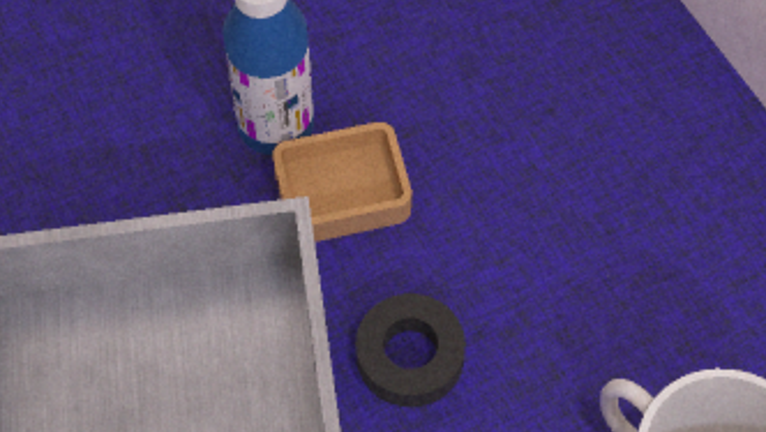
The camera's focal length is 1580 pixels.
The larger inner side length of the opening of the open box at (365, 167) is 0.067 metres.
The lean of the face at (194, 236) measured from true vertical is 0 deg.
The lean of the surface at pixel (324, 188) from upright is 90 deg.
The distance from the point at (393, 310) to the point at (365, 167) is 0.107 metres.
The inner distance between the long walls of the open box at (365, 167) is 0.051 metres.
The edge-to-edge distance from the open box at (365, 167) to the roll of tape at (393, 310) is 0.055 metres.
